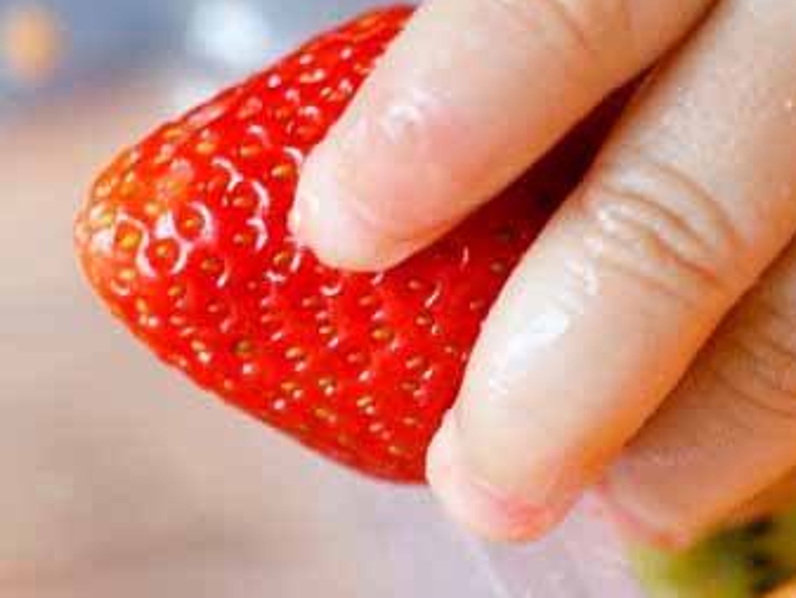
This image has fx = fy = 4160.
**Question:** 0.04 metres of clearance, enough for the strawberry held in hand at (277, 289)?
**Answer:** yes

